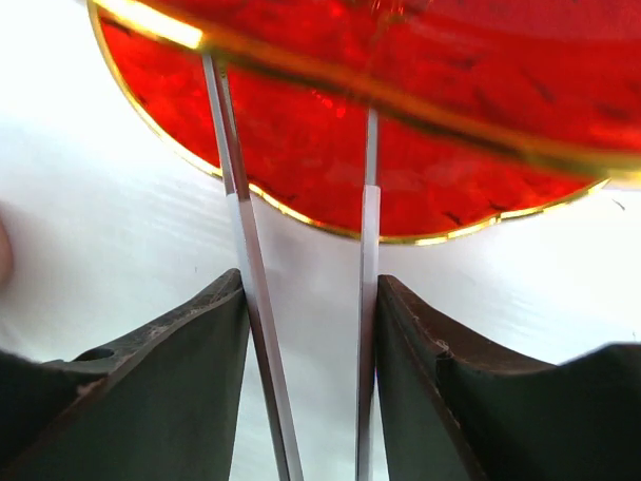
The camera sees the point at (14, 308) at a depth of 18.0 cm.
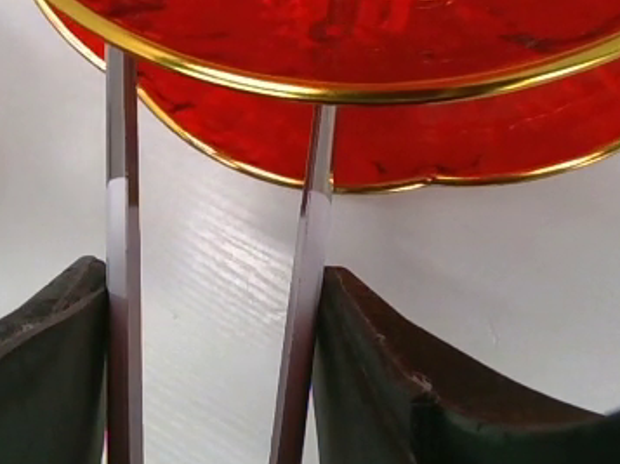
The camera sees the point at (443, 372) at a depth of 9.0 cm.
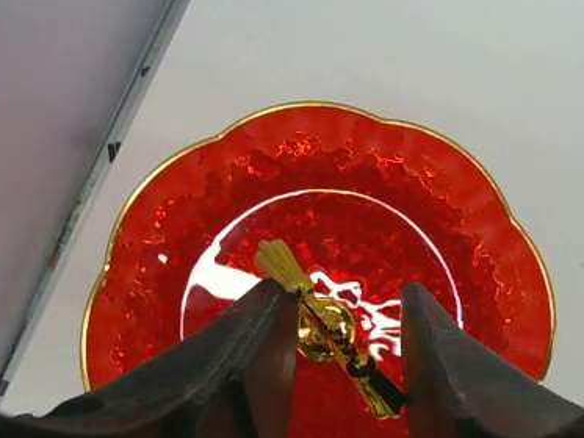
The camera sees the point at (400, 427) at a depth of 21.0 cm.
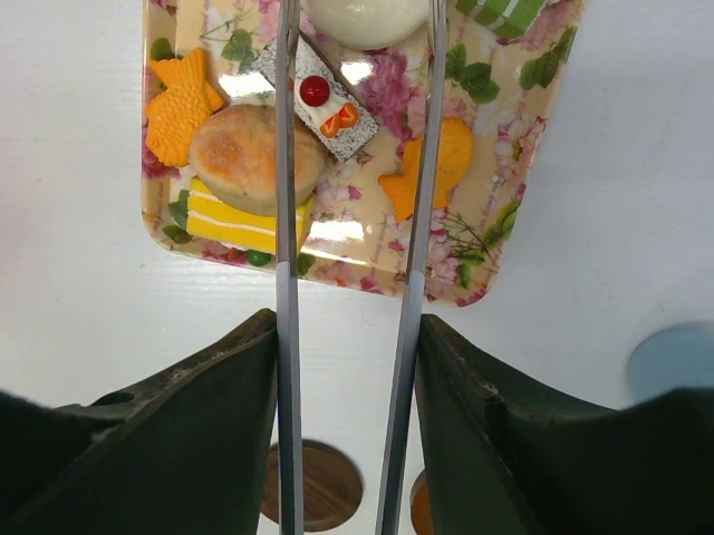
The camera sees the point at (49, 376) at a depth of 32.5 cm.
